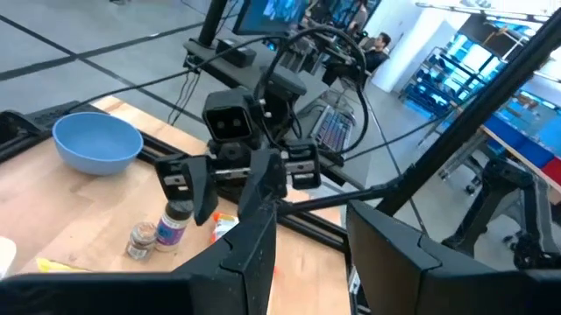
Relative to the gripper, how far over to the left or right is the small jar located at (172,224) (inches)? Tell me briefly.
Best guess: 7.6 in left.
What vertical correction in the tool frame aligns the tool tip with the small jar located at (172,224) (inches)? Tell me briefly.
Roughly 8.0 in down.
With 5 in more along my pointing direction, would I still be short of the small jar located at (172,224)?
yep
